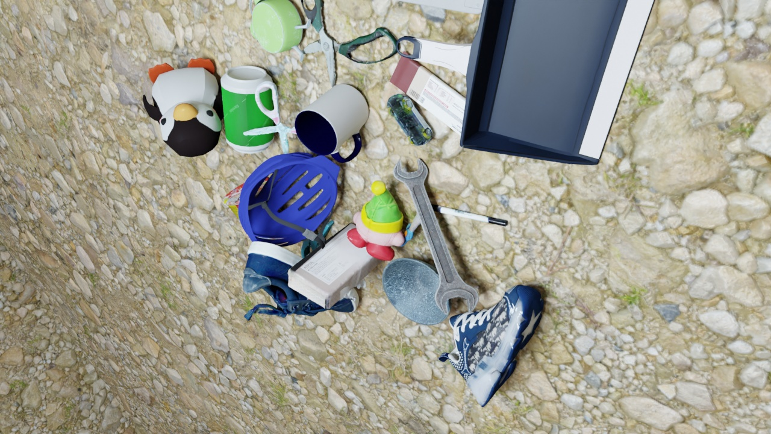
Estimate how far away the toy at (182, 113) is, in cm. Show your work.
Edges: (191, 59), (191, 157)
Real span: about 18.1 cm
Apparent span = 157 - 59 = 98 px
Focal length: about 550 px
Depth = focal length * real span / apparent span = 550 * 18.1 / 98 = 101.6 cm
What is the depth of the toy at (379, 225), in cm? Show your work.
Edges: (384, 183), (351, 243)
Real span: about 11.6 cm
Apparent span = sqrt((384 - 351)^2 + (243 - 183)^2) = 68 px
Depth = focal length * real span / apparent span = 550 * 11.6 / 68 = 93.8 cm
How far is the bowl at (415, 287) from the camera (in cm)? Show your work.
Edges: (389, 300), (448, 300)
Real span: about 10.3 cm
Apparent span = 448 - 389 = 59 px
Depth = focal length * real span / apparent span = 550 * 10.3 / 59 = 96.0 cm
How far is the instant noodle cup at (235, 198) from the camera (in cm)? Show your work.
Edges: (270, 174), (234, 213)
Real span: about 10.9 cm
Apparent span = sqrt((270 - 234)^2 + (213 - 174)^2) = 53 px
Depth = focal length * real span / apparent span = 550 * 10.9 / 53 = 113.1 cm
